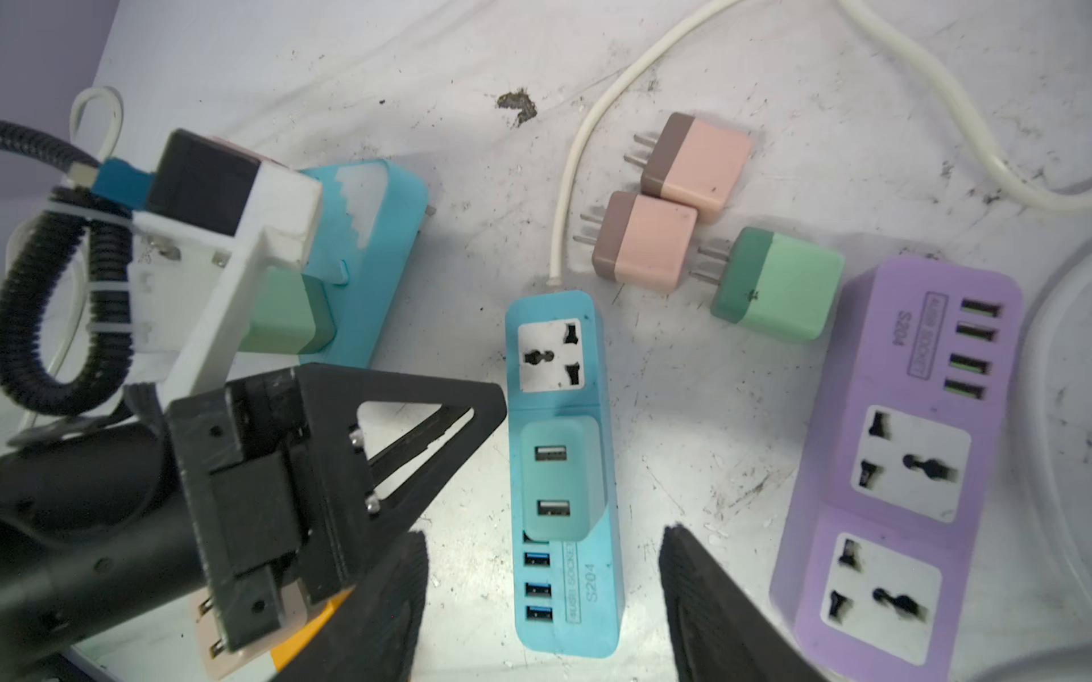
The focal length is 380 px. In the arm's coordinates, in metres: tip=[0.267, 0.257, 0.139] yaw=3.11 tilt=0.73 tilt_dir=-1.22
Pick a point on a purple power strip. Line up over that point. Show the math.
Purple power strip: pixel (927, 328)
Going straight down, the gripper lands at: (577, 505)
Gap right in the image: about 0.136 m
Gap up in the image: about 0.061 m
Image right, in the arm's axes = (cos(yaw), sin(yaw)) = (cos(3.11), sin(3.11)) = (-1.000, 0.032)
Image up, in the arm's axes = (-sin(yaw), cos(yaw)) = (-0.032, -1.000)
Move = gap right * image right + gap up * image up = 0.136 * (-1.000, 0.032) + 0.061 * (-0.032, -1.000) = (-0.138, -0.057) m
New position = tip + move = (0.267, 0.257) + (-0.138, -0.057) = (0.129, 0.200) m
Length of the move = sqrt((-0.138)^2 + (-0.057)^2) = 0.149 m
Already lined up (within 0.02 m)? 0.149 >= 0.02, so no
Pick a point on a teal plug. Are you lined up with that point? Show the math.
Teal plug: pixel (559, 444)
Going straight down, the gripper lands at: (577, 505)
Gap right in the image: about -0.006 m
Gap up in the image: about 0.020 m
Image right, in the arm's axes = (cos(yaw), sin(yaw)) = (cos(3.11), sin(3.11)) = (-1.000, 0.032)
Image up, in the arm's axes = (-sin(yaw), cos(yaw)) = (-0.032, -1.000)
Move = gap right * image right + gap up * image up = -0.006 * (-1.000, 0.032) + 0.020 * (-0.032, -1.000) = (0.005, -0.020) m
New position = tip + move = (0.267, 0.257) + (0.005, -0.020) = (0.272, 0.237) m
Length of the move = sqrt(0.005^2 + (-0.020)^2) = 0.021 m
Lined up (within 0.02 m)? 0.021 >= 0.02, so no
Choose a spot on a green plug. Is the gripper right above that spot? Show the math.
Green plug: pixel (782, 275)
Going straight down, the gripper lands at: (577, 505)
Gap right in the image: about 0.088 m
Gap up in the image: about 0.089 m
Image right, in the arm's axes = (cos(yaw), sin(yaw)) = (cos(3.11), sin(3.11)) = (-1.000, 0.032)
Image up, in the arm's axes = (-sin(yaw), cos(yaw)) = (-0.032, -1.000)
Move = gap right * image right + gap up * image up = 0.088 * (-1.000, 0.032) + 0.089 * (-0.032, -1.000) = (-0.091, -0.086) m
New position = tip + move = (0.267, 0.257) + (-0.091, -0.086) = (0.176, 0.171) m
Length of the move = sqrt((-0.091)^2 + (-0.086)^2) = 0.125 m
Lined up (within 0.02 m)? 0.125 >= 0.02, so no
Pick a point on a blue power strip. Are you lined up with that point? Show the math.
Blue power strip: pixel (570, 600)
Going straight down, the gripper lands at: (577, 505)
Gap right in the image: about -0.014 m
Gap up in the image: about -0.048 m
Image right, in the arm's axes = (cos(yaw), sin(yaw)) = (cos(3.11), sin(3.11)) = (-1.000, 0.032)
Image up, in the arm's axes = (-sin(yaw), cos(yaw)) = (-0.032, -1.000)
Move = gap right * image right + gap up * image up = -0.014 * (-1.000, 0.032) + (-0.048) * (-0.032, -1.000) = (0.016, 0.048) m
New position = tip + move = (0.267, 0.257) + (0.016, 0.048) = (0.283, 0.305) m
Length of the move = sqrt(0.016^2 + 0.048^2) = 0.051 m
Lined up (within 0.02 m)? 0.051 >= 0.02, so no
